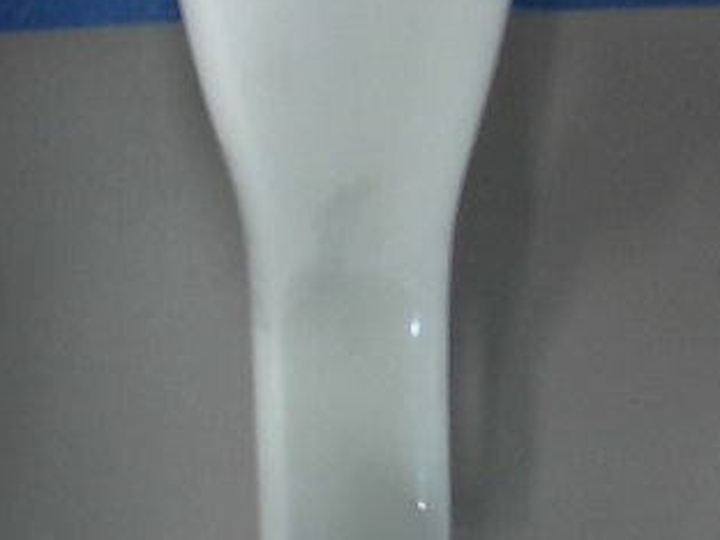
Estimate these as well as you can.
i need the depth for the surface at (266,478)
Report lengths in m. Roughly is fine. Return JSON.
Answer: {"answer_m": 0.12}
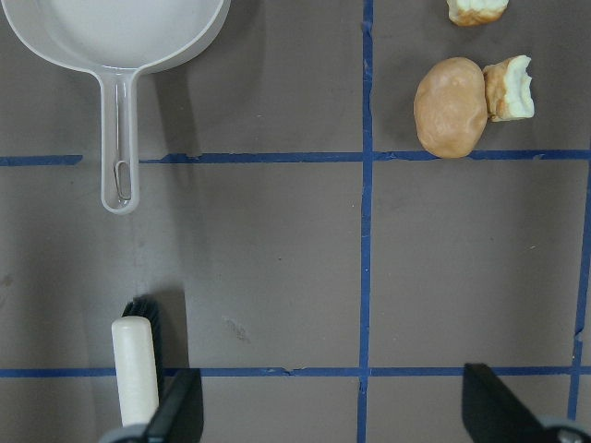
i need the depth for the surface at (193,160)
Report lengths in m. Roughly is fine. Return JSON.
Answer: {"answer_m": 0.45}
